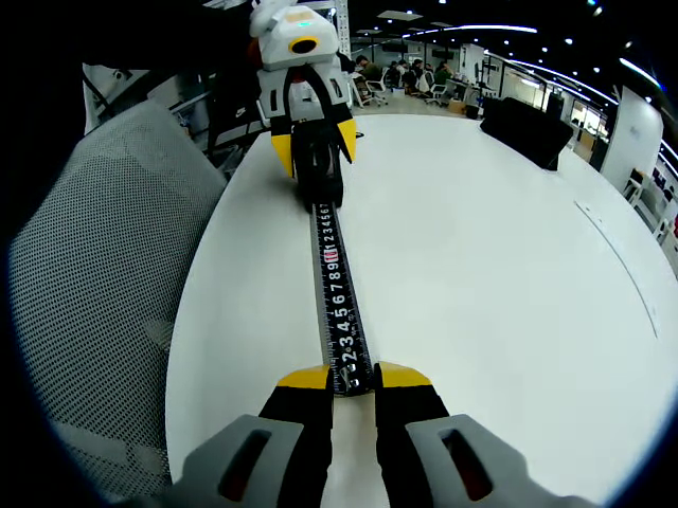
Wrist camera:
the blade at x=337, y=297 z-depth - 14.7 cm
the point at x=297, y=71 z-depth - 17.4 cm
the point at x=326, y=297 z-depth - 14.8 cm
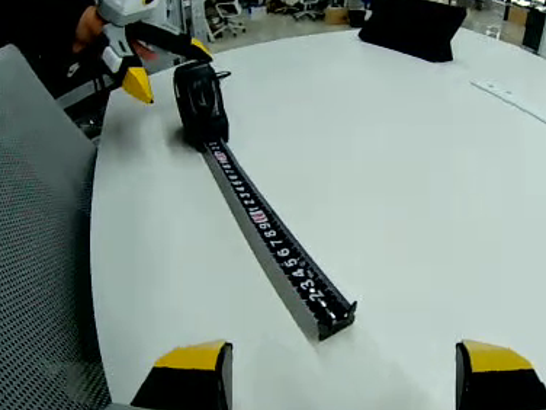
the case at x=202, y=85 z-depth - 29.9 cm
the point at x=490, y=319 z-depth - 14.9 cm
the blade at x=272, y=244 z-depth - 20.6 cm
